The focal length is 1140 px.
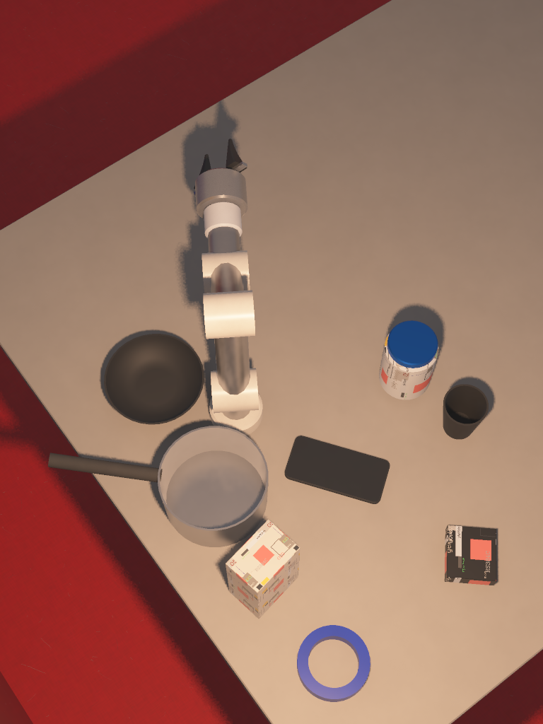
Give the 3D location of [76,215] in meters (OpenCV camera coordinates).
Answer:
(-0.354, -0.264, 2.064)

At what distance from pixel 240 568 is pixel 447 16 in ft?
4.068

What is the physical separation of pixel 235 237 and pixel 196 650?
105.4 centimetres

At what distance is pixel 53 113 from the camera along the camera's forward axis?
122.03 inches

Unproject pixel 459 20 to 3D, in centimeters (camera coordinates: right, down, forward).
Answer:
(37.4, -67.8, 226.3)

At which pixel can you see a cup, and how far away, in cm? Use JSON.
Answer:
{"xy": [463, 410], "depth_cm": 188.3}

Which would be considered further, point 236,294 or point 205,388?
point 205,388

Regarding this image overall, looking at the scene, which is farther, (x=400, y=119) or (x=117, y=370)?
(x=400, y=119)

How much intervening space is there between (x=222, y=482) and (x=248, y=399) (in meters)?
0.154

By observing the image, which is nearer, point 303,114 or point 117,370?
point 117,370

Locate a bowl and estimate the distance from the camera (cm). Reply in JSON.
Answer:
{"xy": [154, 379], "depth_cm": 191.8}

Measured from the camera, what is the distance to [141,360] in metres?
1.928

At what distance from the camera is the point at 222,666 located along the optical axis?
2.456 metres

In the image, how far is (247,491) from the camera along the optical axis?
1831 mm

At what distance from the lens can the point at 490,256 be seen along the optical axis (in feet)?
6.647

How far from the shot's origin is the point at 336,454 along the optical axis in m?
1.854

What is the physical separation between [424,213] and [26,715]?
1.318 meters

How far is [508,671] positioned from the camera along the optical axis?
1.711 meters

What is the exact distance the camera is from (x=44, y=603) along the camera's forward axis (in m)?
2.516
